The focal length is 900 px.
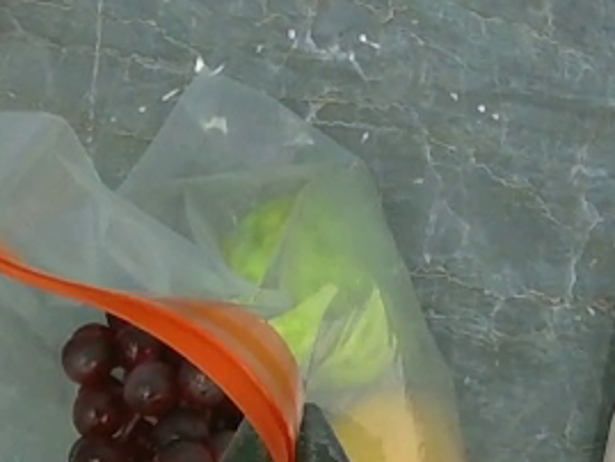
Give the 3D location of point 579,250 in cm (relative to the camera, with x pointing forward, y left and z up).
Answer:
(40.2, -12.2, -0.9)

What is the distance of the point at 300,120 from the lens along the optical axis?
0.384 metres

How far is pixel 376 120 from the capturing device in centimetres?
39.1

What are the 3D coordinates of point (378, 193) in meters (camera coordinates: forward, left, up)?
(0.386, -0.030, 0.015)

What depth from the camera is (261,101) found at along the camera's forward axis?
382 mm

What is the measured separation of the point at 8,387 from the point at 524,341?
21.7cm

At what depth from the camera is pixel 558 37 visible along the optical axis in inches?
16.38

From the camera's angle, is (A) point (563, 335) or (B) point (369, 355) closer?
(B) point (369, 355)

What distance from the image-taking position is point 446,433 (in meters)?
0.374

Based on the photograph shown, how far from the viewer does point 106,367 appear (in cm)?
29.5

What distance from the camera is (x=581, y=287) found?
0.399 meters

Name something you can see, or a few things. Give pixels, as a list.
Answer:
- zipper [24,277]

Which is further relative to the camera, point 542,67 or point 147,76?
point 542,67

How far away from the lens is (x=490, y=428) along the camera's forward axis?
38.0 cm

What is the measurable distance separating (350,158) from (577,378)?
0.139m

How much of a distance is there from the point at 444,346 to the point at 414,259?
3.9 centimetres

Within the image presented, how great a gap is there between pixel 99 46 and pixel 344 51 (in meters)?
0.103
